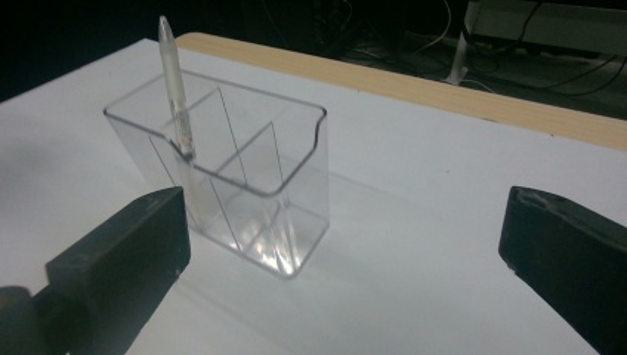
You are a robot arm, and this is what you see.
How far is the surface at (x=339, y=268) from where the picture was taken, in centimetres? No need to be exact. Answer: 22 centimetres
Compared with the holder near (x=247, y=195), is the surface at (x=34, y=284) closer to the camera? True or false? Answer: false
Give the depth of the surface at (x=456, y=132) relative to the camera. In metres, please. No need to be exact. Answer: 0.32 metres
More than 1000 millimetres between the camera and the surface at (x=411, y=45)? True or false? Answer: true
